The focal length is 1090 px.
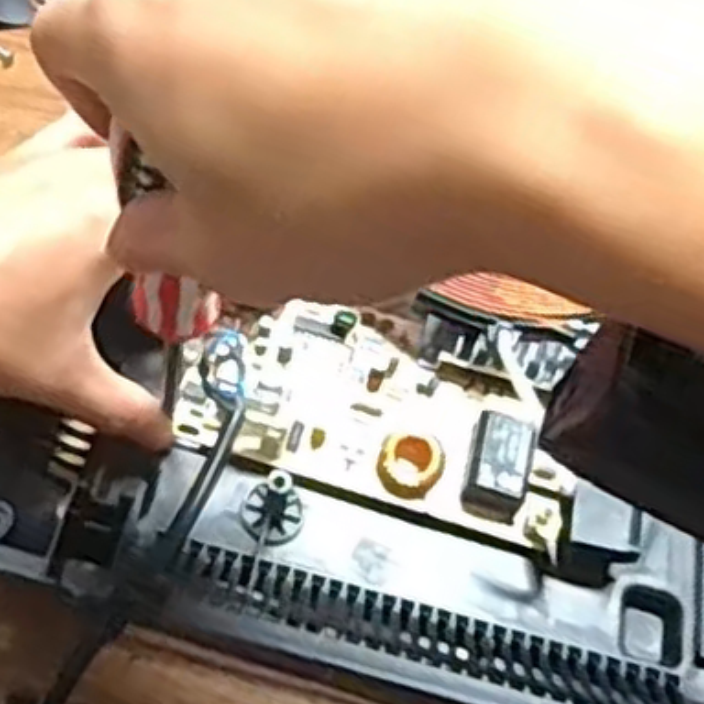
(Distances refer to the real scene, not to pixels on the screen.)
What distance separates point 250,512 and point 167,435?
0.039 m

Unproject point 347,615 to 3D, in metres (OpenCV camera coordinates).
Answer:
(-0.003, 0.085, 0.376)

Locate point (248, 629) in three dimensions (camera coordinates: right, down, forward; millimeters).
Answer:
(-36, 91, 376)

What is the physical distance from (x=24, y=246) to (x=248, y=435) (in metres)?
0.107

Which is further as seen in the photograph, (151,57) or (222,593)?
(222,593)

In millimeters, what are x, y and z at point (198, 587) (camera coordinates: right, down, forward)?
(-52, 78, 376)

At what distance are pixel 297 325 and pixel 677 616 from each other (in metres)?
0.158

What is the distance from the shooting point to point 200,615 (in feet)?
1.232

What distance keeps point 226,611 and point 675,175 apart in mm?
271

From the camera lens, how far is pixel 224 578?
0.377m

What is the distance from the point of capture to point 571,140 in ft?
0.474

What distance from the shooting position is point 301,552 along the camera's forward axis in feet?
1.254

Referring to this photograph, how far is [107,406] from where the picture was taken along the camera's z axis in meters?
0.362

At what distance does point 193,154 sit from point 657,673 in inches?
10.45

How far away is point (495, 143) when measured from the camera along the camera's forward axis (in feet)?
0.495

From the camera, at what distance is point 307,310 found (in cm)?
41.4

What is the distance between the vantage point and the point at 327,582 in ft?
1.240

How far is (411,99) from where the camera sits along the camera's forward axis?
0.159 metres

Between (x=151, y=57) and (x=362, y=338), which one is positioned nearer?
(x=151, y=57)
